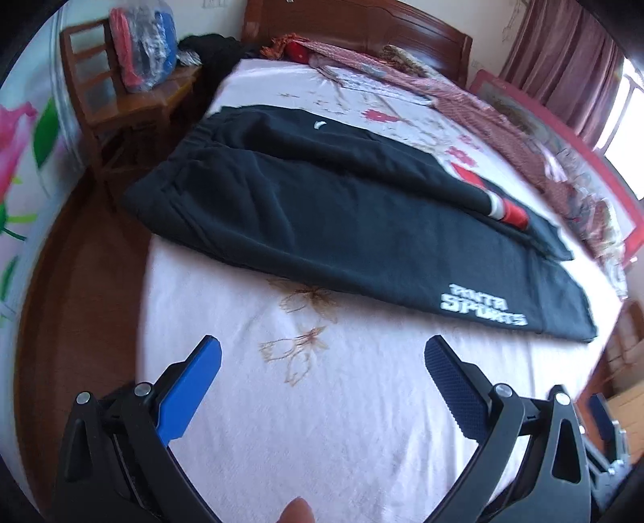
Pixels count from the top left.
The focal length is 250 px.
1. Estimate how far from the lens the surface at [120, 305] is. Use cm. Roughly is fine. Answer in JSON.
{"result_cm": 62}
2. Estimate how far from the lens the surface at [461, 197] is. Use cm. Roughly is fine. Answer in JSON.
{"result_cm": 32}
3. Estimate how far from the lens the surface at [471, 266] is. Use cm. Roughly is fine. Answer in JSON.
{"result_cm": 27}
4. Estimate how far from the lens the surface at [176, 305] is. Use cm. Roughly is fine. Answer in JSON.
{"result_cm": 17}
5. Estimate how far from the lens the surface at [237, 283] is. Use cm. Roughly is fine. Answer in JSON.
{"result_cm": 20}
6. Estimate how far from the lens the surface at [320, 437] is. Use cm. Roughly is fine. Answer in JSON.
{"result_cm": 14}
